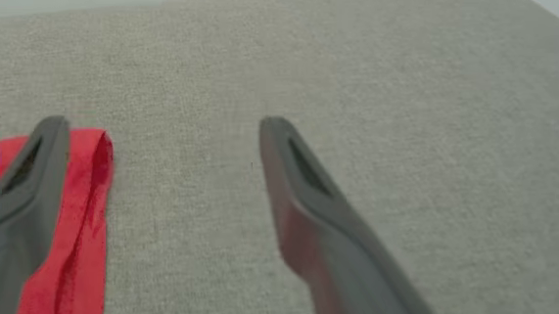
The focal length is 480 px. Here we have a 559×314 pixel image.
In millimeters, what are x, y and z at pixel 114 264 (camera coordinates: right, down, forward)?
(-69, 46, 199)

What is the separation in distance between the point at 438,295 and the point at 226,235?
0.279 feet

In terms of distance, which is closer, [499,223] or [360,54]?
[499,223]

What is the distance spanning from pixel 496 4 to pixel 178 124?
29.1 cm

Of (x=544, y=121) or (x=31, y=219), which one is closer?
(x=31, y=219)

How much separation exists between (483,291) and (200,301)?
0.366ft

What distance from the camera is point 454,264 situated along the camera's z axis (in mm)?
225

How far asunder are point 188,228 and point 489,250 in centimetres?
12.7

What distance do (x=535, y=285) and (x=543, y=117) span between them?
11.4cm

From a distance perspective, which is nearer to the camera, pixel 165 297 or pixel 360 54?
pixel 165 297

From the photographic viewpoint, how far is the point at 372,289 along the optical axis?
0.245ft

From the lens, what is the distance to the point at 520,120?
11.69 inches

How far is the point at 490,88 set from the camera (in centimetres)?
31.5

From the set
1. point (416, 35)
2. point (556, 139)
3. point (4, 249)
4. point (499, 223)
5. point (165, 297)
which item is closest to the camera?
point (4, 249)

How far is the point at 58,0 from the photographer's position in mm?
505

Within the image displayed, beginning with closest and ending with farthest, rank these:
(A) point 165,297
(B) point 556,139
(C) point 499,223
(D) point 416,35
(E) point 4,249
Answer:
(E) point 4,249
(A) point 165,297
(C) point 499,223
(B) point 556,139
(D) point 416,35

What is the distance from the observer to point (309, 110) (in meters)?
0.282

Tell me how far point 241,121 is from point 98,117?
0.081 metres

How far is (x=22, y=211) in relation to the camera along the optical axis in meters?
0.074

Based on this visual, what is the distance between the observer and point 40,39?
32.5 centimetres

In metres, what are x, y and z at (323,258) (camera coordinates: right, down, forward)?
(0.006, 0.016, 0.081)

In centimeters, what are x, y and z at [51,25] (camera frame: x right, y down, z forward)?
(-17.8, -10.4, 34.7)

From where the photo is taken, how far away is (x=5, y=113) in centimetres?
25.6
